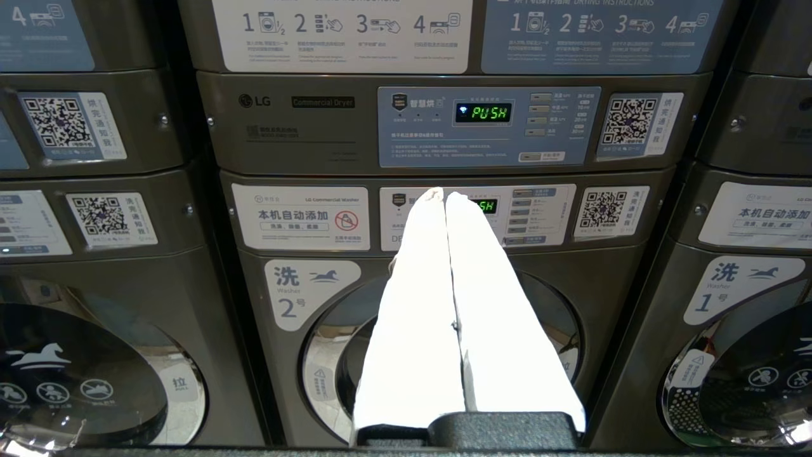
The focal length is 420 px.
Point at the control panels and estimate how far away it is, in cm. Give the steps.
Location: (483, 127)
Endpoints: (377, 127), (593, 127)
Span in pixels = 593 - 377 = 216 px
True span ≈ 28.3 cm
Distance from the camera = focal length × true span / span in pixels = 420 × 28.3 / 216 = 55.0 cm
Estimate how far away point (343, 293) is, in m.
0.670
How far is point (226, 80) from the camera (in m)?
0.495
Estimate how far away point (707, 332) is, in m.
0.747
